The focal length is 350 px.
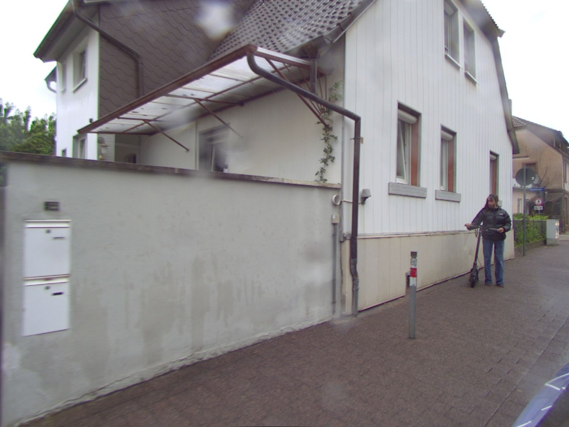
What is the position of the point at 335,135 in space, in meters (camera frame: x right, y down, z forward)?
(0.68, -1.00, 4.75)

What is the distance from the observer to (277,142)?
5475 millimetres

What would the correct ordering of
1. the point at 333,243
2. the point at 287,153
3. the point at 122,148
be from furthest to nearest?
the point at 122,148 → the point at 287,153 → the point at 333,243

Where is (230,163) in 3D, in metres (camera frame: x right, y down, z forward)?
(-0.95, -0.85, 6.24)

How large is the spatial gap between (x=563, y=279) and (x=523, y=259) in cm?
306

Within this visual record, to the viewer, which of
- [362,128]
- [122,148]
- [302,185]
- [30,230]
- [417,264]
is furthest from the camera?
[122,148]

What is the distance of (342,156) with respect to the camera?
15.3ft

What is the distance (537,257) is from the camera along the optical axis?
443 inches

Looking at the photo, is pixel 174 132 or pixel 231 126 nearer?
pixel 231 126

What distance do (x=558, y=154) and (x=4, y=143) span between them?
1639 inches

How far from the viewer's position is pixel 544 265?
9.62 meters

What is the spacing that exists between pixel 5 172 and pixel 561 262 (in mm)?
24186

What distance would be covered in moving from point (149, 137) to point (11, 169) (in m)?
15.1

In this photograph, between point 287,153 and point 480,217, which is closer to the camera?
point 287,153

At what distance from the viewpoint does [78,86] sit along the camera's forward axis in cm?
255

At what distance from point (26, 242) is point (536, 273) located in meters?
9.87

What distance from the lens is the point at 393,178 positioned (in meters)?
5.56

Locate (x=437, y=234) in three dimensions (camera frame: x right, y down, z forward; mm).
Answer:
(2902, 381, 6786)

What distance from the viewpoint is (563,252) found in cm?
1275

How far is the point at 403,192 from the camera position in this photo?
5.77 m

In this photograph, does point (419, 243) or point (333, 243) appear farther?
point (419, 243)

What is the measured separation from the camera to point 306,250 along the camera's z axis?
424 centimetres

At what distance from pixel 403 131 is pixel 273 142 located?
8.40 ft
